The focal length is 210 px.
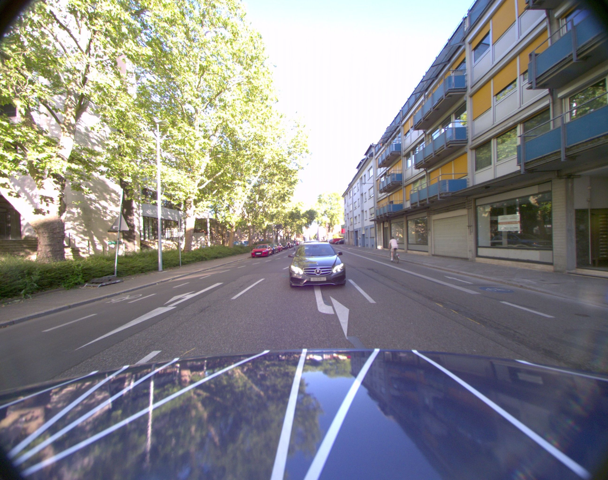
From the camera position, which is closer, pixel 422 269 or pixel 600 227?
pixel 600 227

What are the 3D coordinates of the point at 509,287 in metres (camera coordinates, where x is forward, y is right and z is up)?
(6.76, 6.46, -1.44)

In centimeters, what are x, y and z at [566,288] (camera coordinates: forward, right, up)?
(611, 749, -132)

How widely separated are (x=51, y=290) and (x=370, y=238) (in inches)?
1187

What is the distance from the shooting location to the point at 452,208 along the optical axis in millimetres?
12954

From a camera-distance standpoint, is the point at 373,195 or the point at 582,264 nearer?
the point at 582,264

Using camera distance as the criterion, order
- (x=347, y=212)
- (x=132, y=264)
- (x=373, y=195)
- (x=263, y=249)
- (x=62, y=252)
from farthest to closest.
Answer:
(x=347, y=212) > (x=373, y=195) > (x=263, y=249) > (x=132, y=264) > (x=62, y=252)

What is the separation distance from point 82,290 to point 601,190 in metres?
19.0

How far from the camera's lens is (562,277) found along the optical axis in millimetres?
7322

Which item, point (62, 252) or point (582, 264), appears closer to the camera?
point (582, 264)

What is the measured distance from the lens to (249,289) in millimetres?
7780

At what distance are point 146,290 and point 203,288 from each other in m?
2.52

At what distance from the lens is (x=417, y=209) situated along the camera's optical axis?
15.9m

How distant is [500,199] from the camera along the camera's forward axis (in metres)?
9.69

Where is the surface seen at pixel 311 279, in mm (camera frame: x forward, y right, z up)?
(6416, 202, -1121)

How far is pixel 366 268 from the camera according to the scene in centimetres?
1189

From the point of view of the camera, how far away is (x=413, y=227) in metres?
19.2

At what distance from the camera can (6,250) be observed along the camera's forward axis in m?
11.6

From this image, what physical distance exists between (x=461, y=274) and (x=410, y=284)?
3005 mm

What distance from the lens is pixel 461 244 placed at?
12.3 metres

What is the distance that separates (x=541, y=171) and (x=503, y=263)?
14.7 feet

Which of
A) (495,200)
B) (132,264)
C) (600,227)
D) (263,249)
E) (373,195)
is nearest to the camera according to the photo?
(600,227)

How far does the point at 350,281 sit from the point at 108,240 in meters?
20.5
